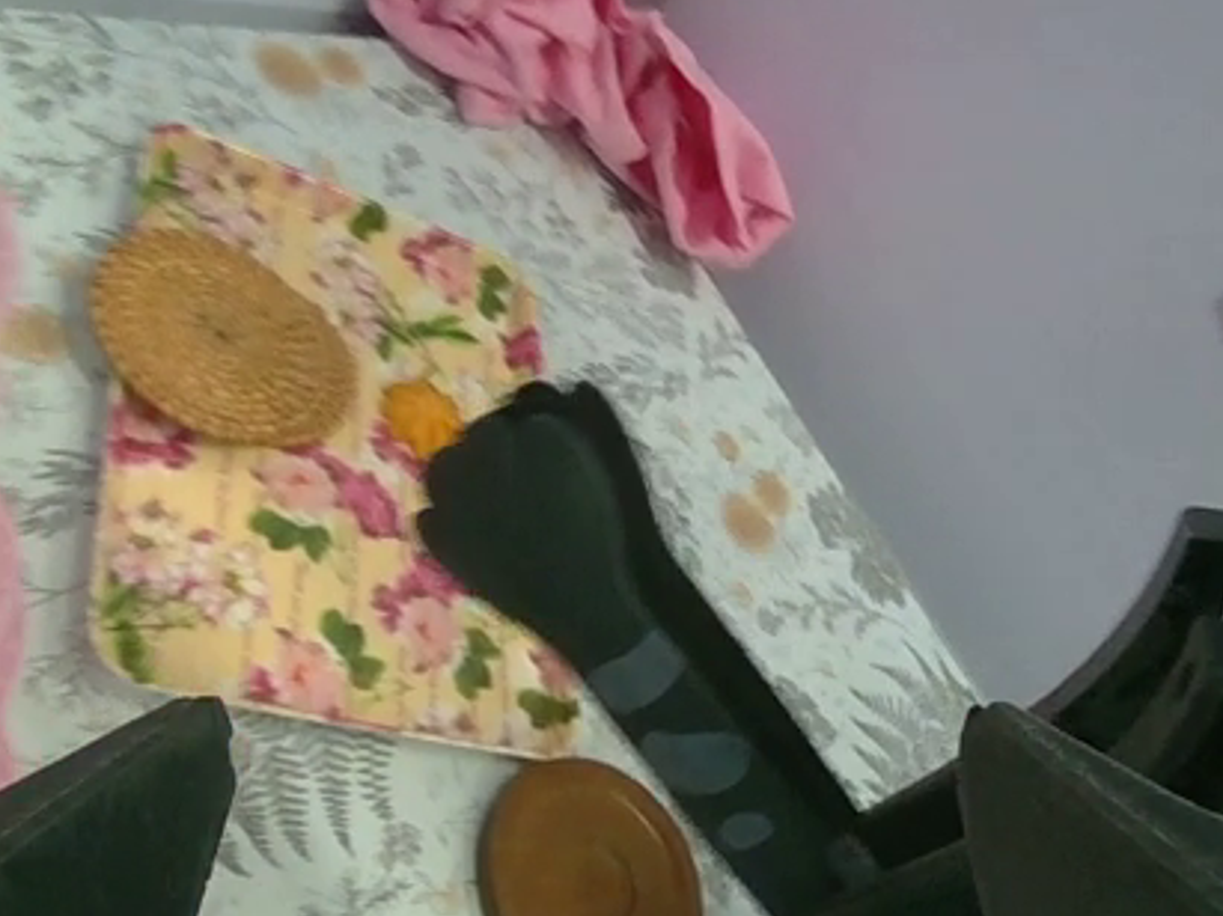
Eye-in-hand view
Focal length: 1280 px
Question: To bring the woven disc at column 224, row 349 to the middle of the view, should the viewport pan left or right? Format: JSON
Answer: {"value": "left"}

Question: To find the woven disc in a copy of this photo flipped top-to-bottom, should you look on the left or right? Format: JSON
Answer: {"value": "left"}

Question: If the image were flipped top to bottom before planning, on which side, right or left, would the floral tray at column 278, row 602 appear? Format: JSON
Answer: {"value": "left"}

